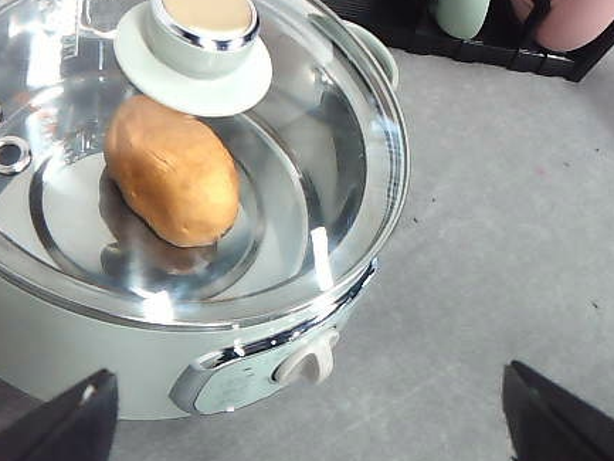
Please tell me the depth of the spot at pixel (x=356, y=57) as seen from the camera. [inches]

15.1 inches

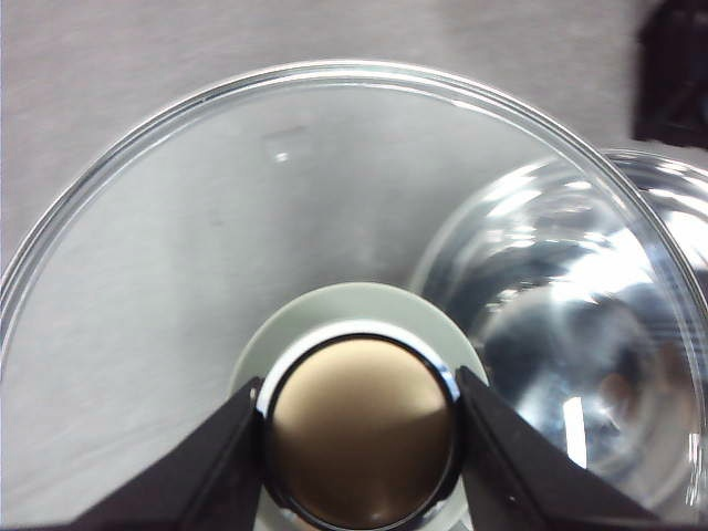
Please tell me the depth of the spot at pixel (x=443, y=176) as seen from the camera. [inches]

17.5 inches

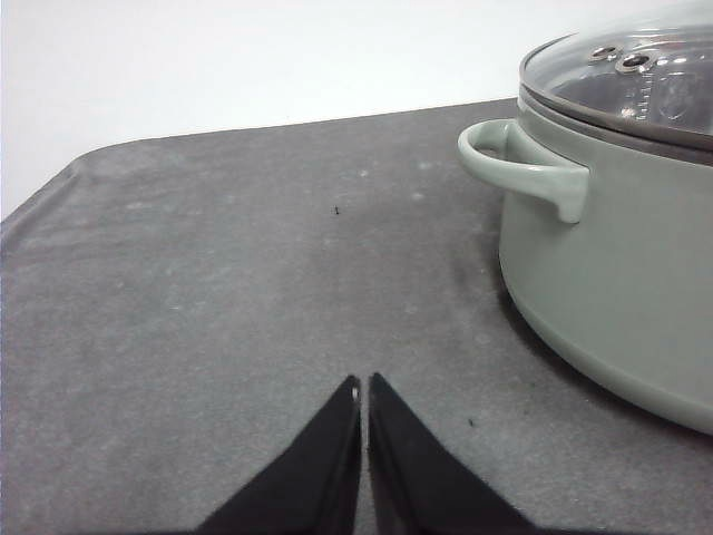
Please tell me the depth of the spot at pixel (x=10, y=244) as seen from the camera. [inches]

18.9 inches

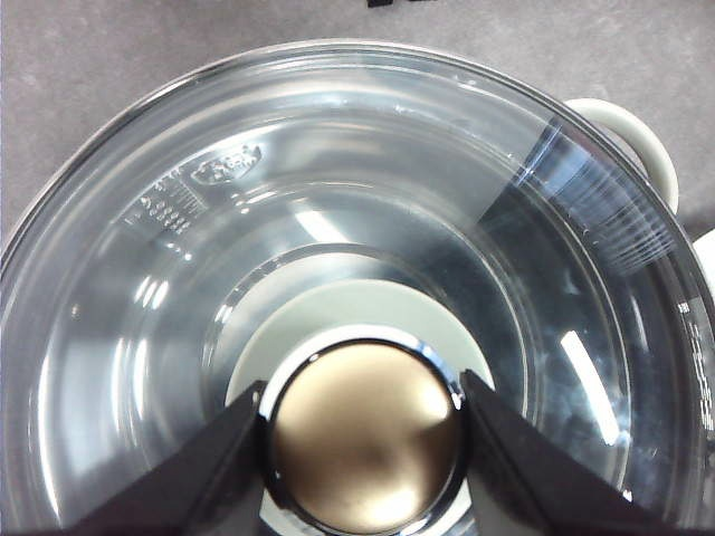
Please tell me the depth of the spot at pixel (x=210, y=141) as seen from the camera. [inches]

7.3 inches

